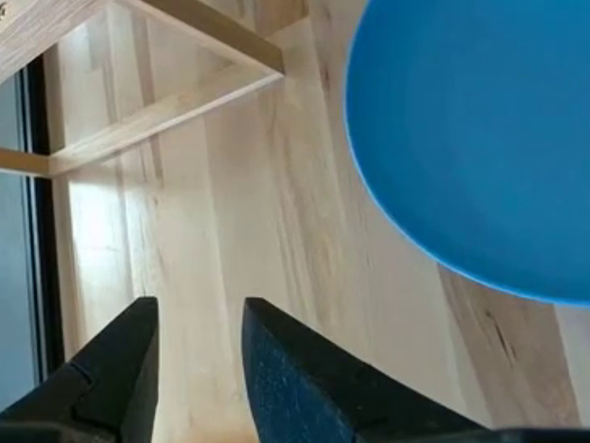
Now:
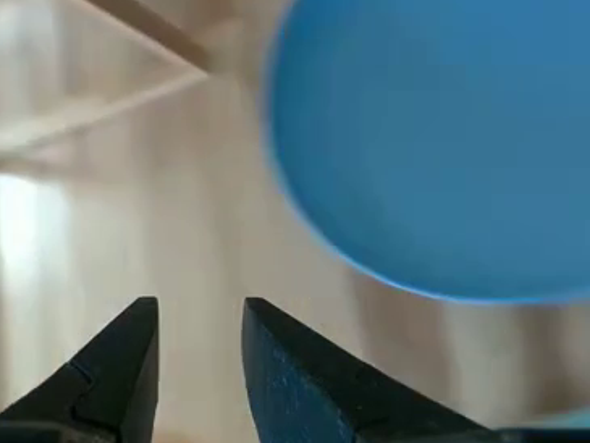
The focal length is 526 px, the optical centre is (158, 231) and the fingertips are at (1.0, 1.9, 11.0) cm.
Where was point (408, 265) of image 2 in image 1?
[506, 266]
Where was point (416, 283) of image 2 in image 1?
[512, 284]
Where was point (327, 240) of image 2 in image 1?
[413, 238]
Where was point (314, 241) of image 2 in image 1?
[402, 241]
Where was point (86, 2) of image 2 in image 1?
[161, 13]
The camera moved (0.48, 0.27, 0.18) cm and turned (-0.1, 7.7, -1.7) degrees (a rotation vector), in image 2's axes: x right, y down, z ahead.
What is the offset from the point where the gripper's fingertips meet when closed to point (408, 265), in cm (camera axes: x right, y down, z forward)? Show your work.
In image 1: (506, 266)
Lens distortion: small
Without the rotation = (506, 266) rotated by (0.1, -7.7, 1.7) degrees = (411, 271)
Shift in y = 271 − 265 = 6 px, too small to triangulate
Depth by eye ≈ 23.9 cm
Right of the camera = (x − centre x) × depth / focal length = (408 − 158) × 23.9 / 526 = 11.4 cm
Down from the camera = (y − centre y) × depth / focal length = (265 − 231) × 23.9 / 526 = 1.5 cm
Offset = (right, down, depth) − fingertips = (11.4, 1.5, 23.9) − (1.0, 1.9, 11.0) = (10.4, -0.4, 12.9) cm
Is that point where the fingertips would close? no
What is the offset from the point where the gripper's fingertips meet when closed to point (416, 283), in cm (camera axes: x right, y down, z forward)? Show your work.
In image 1: (512, 284)
Lens distortion: small
Without the rotation = (512, 284) rotated by (0.1, -7.7, 1.7) degrees = (416, 288)
Shift in y = 288 − 283 = 5 px, too small to triangulate
Depth by eye ≈ 23.0 cm
Right of the camera = (x − centre x) × depth / focal length = (416 − 158) × 23.0 / 526 = 11.3 cm
Down from the camera = (y − centre y) × depth / focal length = (283 − 231) × 23.0 / 526 = 2.3 cm
Offset = (right, down, depth) − fingertips = (11.3, 2.3, 23.0) − (1.0, 1.9, 11.0) = (10.3, 0.4, 12.0) cm
Is that point where the fingertips would close? no
